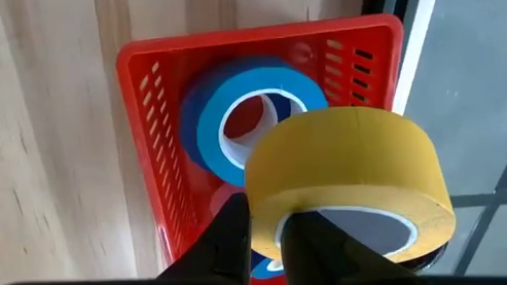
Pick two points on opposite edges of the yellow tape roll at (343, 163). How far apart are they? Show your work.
True size ~ 5.3 cm
Edges: (246, 184), (444, 184)
Size in the image = 444 - 246 = 198 px
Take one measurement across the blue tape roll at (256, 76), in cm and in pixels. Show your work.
True size ~ 6.1 cm
Edges: (192, 159), (290, 67)
Size in the image = sqrt((290 - 192)**2 + (159 - 67)**2) = 134 px
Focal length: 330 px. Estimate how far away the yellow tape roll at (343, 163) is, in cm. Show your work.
Distance from the camera = focal length * true size / size in the image = 330 * 5.3 / 198 = 8.8 cm
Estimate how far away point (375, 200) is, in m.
0.082
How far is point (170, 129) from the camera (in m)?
0.167
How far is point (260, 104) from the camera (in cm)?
18.1
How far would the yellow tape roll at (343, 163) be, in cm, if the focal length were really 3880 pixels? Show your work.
Distance from the camera = focal length * true size / size in the image = 3880 * 5.3 / 198 = 103.9 cm
